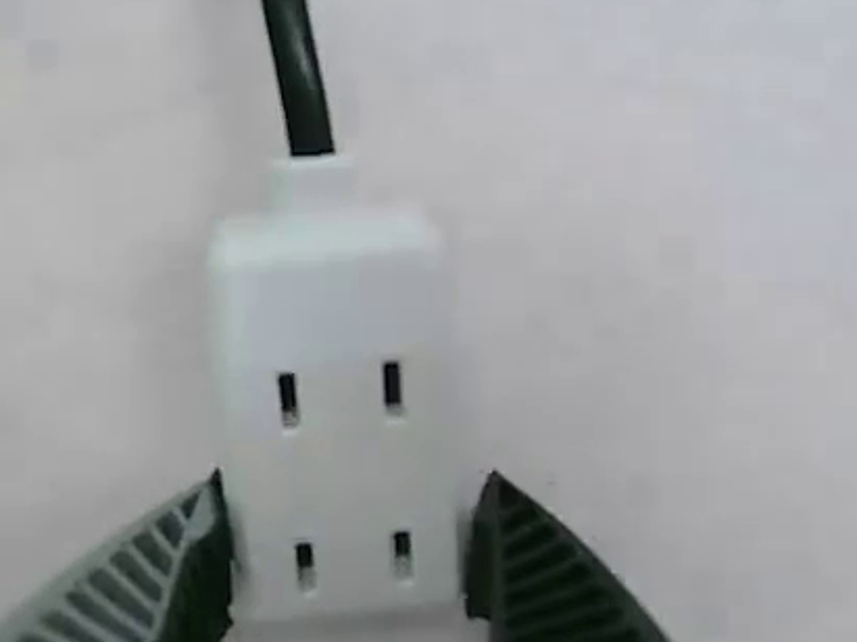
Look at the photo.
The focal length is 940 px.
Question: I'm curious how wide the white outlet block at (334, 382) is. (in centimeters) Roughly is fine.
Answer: 3

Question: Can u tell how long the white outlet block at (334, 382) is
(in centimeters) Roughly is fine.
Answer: 6

